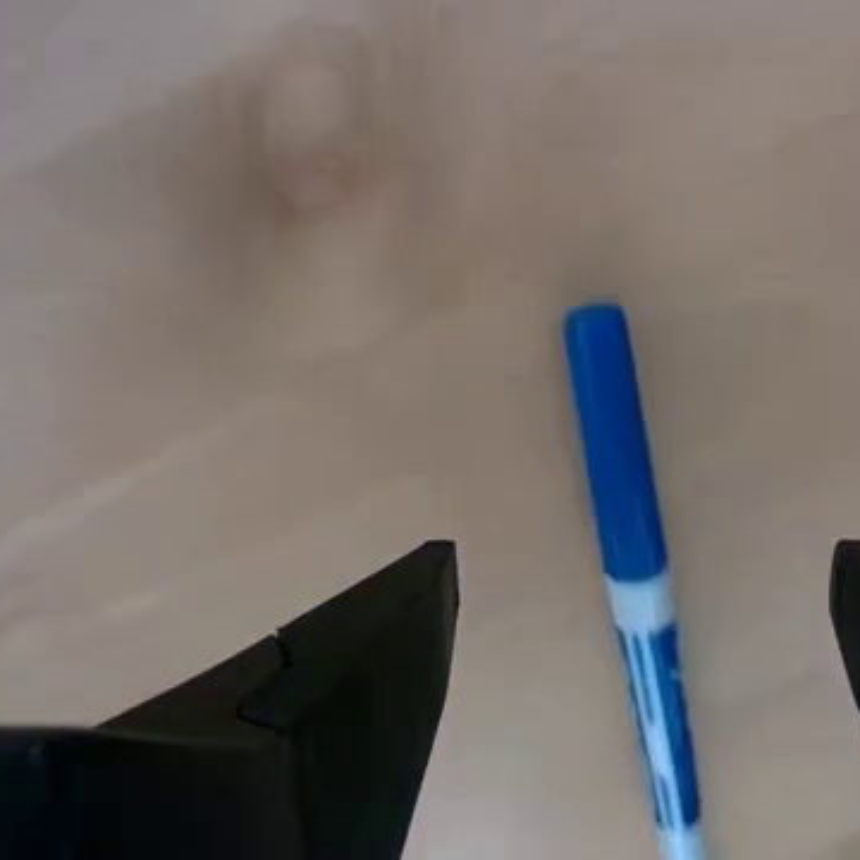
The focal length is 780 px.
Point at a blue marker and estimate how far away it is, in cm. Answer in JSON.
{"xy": [598, 345], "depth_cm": 12.2}
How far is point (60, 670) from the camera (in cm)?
14.0
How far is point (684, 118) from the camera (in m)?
0.117
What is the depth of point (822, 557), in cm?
14.4
